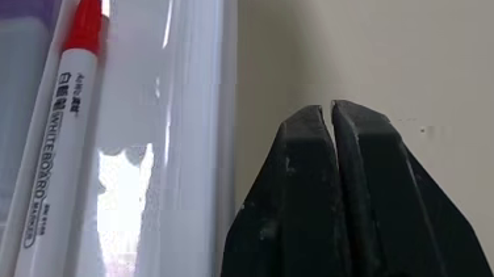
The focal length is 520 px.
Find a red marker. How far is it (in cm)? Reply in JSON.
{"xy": [40, 272], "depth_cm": 15.5}
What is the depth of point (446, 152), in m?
0.191
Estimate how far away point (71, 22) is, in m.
0.210
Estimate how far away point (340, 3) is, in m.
0.229
